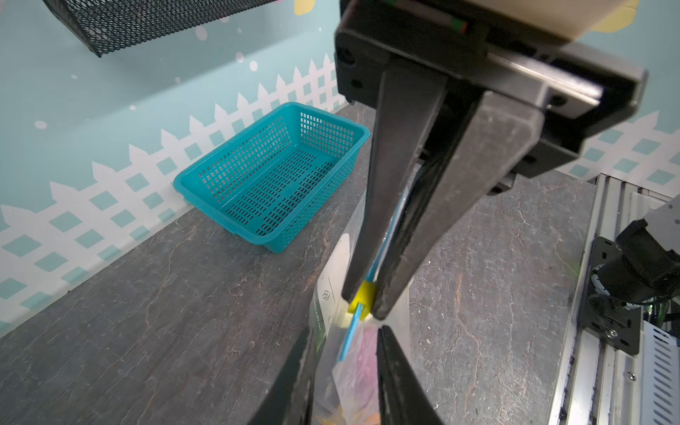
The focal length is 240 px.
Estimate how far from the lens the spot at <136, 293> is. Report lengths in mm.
~446 millimeters
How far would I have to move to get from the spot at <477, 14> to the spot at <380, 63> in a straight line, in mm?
~32 millimeters
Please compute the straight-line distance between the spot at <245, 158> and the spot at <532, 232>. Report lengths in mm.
~644 millimeters
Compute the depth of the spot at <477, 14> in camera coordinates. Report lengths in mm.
~72 millimeters
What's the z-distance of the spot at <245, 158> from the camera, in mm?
~572 millimeters
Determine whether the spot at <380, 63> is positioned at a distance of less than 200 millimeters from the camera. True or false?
true
